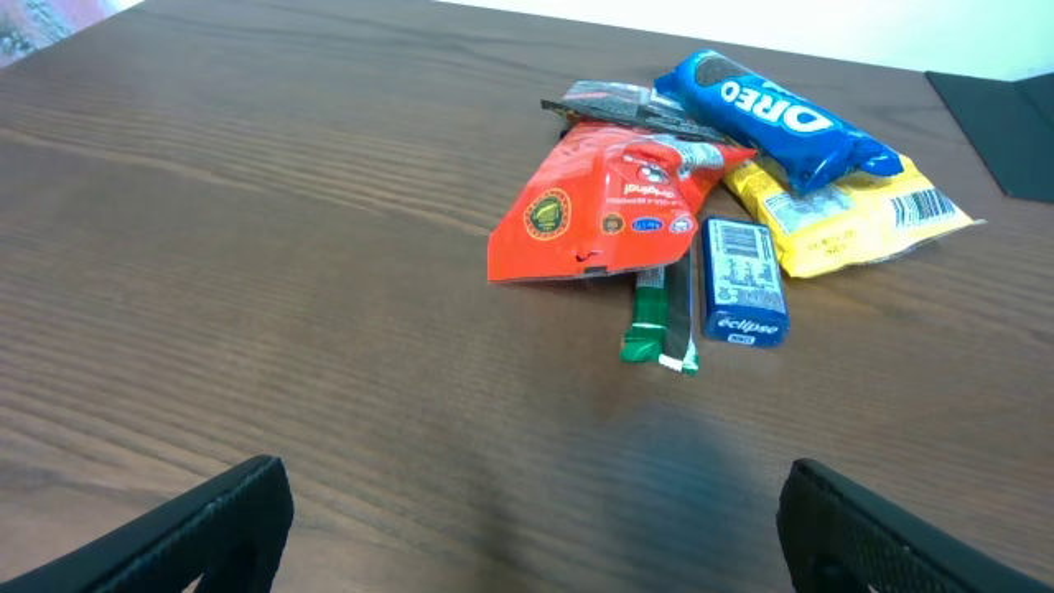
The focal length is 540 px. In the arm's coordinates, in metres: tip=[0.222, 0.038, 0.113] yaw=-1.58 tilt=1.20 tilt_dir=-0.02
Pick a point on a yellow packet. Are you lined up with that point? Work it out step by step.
Yellow packet: pixel (865, 219)
Where the gripper would land if lowered vertically: below the image
Error right in the image ≈ 0.190 m
Error up in the image ≈ 0.196 m
Image right, in the arm's axes = (cos(yaw), sin(yaw)) = (cos(-1.58), sin(-1.58)) = (-0.009, -1.000)
Image up, in the arm's axes = (-sin(yaw), cos(yaw)) = (1.000, -0.009)
Move = error right × image right + error up × image up = 0.190 × (-0.009, -1.000) + 0.196 × (1.000, -0.009) = (0.194, -0.192) m
New position = tip + move = (0.222, 0.038) + (0.194, -0.192) = (0.416, -0.154) m
Distance to move = √(0.194² + (-0.192)²) = 0.273 m
Lined up (within 0.02 m)? 0.273 ≥ 0.02, so no
